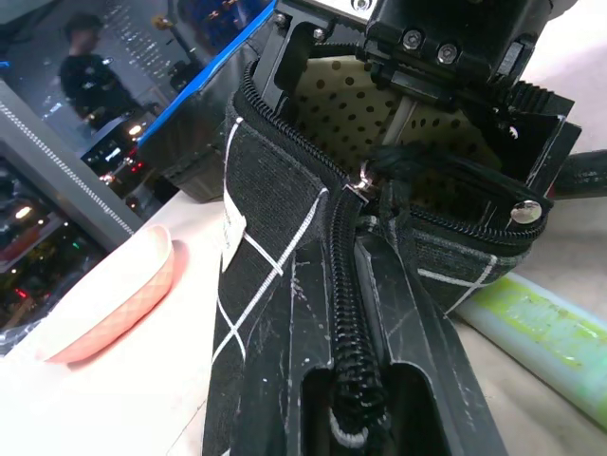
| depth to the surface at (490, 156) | 13 cm |
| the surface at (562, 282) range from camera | 14 cm |
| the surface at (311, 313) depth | 6 cm |
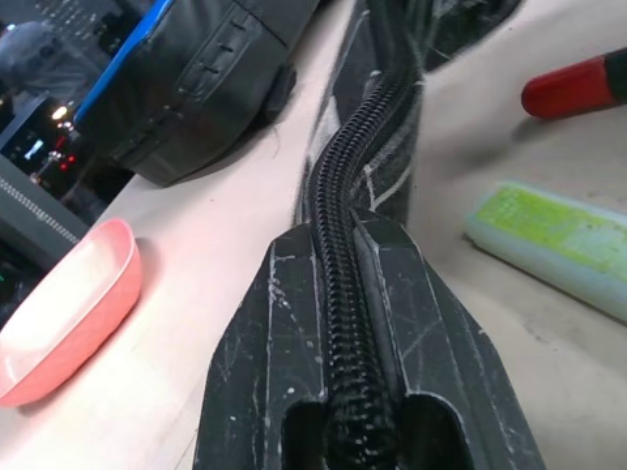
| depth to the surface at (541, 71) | 24 cm |
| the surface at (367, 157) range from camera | 11 cm |
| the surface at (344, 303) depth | 7 cm |
